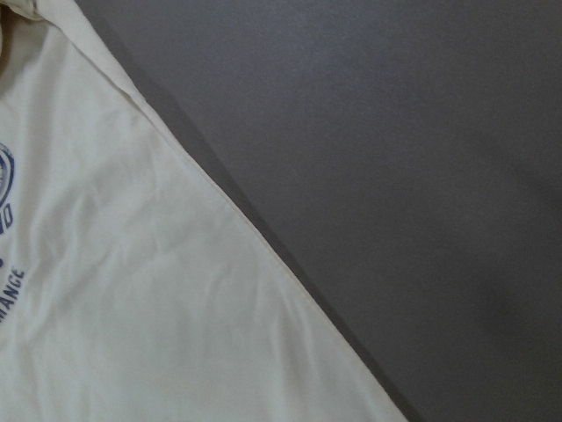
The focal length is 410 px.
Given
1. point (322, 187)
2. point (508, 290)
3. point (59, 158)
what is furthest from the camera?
point (59, 158)

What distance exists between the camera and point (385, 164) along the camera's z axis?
0.623ft

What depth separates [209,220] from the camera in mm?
212

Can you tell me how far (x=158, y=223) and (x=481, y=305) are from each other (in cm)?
16.2

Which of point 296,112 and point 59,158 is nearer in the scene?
point 296,112

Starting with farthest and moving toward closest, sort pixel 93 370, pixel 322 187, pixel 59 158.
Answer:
pixel 59 158 > pixel 93 370 > pixel 322 187

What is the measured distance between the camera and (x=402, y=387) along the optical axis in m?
0.176

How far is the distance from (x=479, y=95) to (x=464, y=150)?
0.026m

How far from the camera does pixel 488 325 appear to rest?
0.555 feet

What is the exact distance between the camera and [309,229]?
0.646 ft

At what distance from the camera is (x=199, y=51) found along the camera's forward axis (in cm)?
22.8

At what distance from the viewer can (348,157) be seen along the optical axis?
0.196 m

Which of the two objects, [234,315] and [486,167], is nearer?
[486,167]

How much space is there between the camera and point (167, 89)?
23.2 cm

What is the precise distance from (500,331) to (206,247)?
0.459ft

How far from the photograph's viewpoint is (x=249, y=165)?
0.691ft

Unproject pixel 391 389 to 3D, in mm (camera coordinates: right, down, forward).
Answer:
(48, 78, 177)

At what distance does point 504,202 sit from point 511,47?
7.0 cm

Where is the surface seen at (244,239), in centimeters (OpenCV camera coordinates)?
(-1.9, 1.5, 20.5)

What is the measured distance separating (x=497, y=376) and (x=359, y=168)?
10.6cm

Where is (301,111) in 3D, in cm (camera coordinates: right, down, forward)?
(1.0, -5.0, 20.6)

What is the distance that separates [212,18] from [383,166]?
0.425ft
